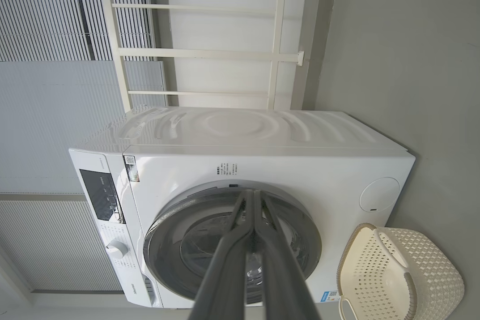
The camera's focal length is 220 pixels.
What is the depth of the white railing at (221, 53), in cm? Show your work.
Actual size ≈ 90.8 cm
Endpoints: (112, 55), (303, 52)
Size in the image = sqrt((303 - 112)^2 + (55 - 52)^2) = 191 px
Distance from the camera = focal length * actual size / size in the image = 220 * 90.8 / 191 = 104.6 cm
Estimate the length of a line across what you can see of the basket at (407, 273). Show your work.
Actual size ≈ 29.1 cm
Endpoints: (337, 273), (458, 273)
Size in the image = 458 - 337 = 121 px
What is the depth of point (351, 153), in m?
0.498
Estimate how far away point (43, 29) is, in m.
1.093
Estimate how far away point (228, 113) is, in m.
0.725
